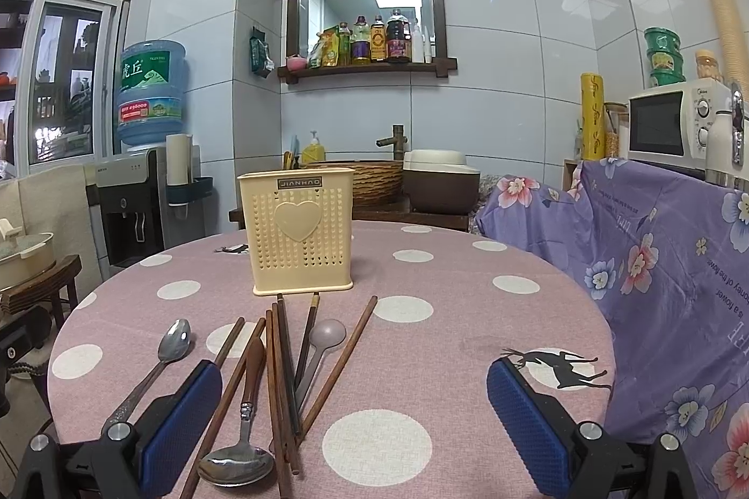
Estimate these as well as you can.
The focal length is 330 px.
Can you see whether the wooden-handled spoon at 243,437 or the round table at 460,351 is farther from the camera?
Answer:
round table
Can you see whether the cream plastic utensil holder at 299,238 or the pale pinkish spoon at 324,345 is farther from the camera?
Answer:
cream plastic utensil holder
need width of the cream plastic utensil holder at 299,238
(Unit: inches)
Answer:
5.1
